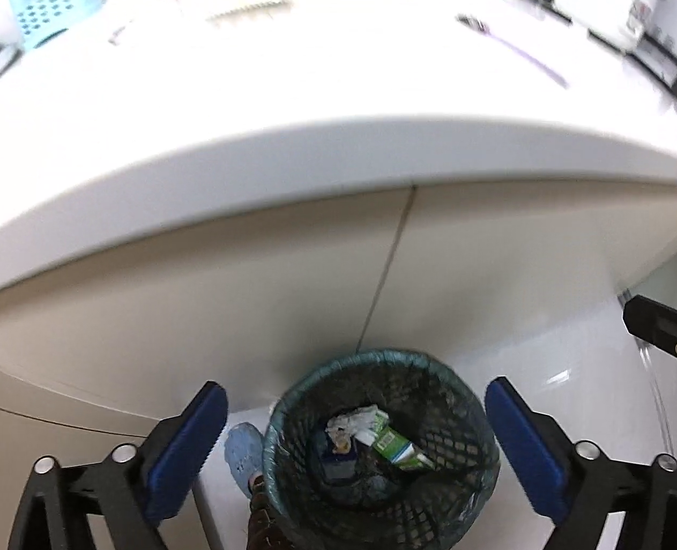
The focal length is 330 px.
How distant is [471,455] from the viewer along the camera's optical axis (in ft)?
1.17

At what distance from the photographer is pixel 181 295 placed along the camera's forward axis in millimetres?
202

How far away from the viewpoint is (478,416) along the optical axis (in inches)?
13.91

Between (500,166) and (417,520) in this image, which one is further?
(417,520)

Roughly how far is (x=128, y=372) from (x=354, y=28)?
0.38 meters

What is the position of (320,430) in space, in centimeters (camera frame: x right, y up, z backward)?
(-3.5, -28.0, -55.2)

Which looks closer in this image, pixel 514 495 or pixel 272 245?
pixel 272 245

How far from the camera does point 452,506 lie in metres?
0.32

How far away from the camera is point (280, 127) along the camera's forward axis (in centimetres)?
9.9

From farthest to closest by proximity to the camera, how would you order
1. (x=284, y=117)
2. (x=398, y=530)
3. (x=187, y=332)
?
1. (x=398, y=530)
2. (x=187, y=332)
3. (x=284, y=117)

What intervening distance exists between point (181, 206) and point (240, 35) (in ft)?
0.35

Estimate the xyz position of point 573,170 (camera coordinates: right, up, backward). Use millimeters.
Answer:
(134, 63, -149)

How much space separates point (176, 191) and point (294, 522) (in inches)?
13.87

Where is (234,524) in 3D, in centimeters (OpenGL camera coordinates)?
(-28.5, -64.5, -65.3)

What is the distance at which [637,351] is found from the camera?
3.045ft

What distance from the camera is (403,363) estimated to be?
1.276 ft

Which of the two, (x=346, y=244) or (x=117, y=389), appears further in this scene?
(x=117, y=389)

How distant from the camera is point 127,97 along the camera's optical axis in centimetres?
11.0

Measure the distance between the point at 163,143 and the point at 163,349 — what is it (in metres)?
0.24

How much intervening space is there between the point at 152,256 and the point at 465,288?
0.29 metres

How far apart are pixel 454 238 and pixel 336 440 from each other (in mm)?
456

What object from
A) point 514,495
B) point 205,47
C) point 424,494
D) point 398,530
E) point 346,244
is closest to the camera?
point 205,47

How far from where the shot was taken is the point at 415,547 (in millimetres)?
287
